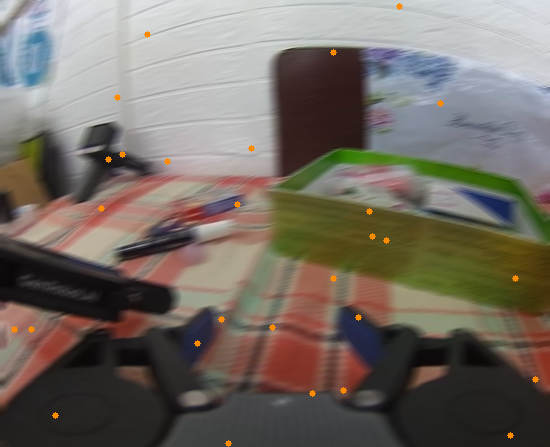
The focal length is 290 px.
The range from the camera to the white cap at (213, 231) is thirty-one centimetres.
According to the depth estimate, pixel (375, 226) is twenty-two centimetres from the camera.
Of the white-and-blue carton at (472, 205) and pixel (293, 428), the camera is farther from the white-and-blue carton at (472, 205).
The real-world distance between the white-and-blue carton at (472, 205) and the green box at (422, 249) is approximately fourteen centimetres.
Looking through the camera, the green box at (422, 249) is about twenty-one centimetres away.
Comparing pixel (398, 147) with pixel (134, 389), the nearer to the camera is pixel (134, 389).
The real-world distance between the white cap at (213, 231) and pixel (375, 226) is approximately seventeen centimetres.
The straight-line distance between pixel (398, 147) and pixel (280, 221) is thirty-three centimetres.
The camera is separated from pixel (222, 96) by fifty-five centimetres.
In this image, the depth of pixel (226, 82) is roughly fifty-three centimetres.
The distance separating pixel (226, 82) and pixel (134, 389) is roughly fifty-eight centimetres.
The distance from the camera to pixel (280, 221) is twenty-seven centimetres.
